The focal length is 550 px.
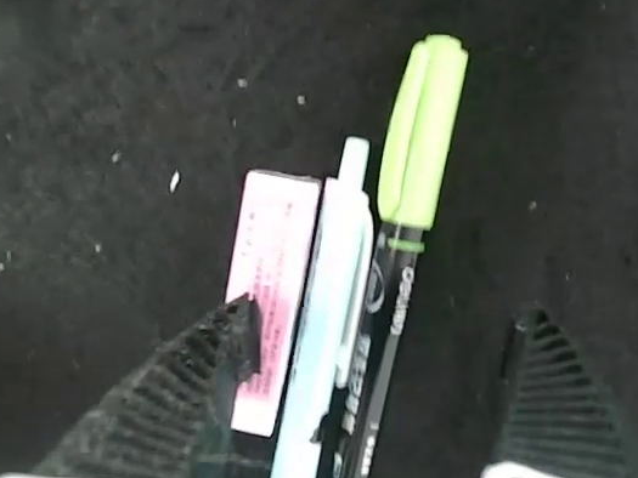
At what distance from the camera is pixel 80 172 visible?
0.421 ft

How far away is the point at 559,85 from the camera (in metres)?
0.122

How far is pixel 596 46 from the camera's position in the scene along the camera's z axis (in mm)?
120

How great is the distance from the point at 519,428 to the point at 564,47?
0.082 metres

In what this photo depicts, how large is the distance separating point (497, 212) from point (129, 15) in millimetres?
94

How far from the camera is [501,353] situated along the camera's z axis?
0.429 ft

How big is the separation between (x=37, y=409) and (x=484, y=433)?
111mm

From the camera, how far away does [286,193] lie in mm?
122

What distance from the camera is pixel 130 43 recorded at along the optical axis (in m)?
0.124

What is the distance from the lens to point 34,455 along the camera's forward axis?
13.8 cm

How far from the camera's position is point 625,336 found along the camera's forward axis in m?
0.129

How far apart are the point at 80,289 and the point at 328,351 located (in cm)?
6.1

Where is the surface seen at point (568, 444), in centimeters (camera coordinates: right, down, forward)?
(3.9, 3.2, 8.5)

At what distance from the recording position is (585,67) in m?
0.121

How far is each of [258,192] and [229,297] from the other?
0.084ft

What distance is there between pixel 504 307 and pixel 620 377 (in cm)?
3.3

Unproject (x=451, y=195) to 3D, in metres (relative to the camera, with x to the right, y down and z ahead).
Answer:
(0.031, -0.010, 0.126)

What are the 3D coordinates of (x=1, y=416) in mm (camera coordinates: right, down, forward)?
(-79, 44, 137)
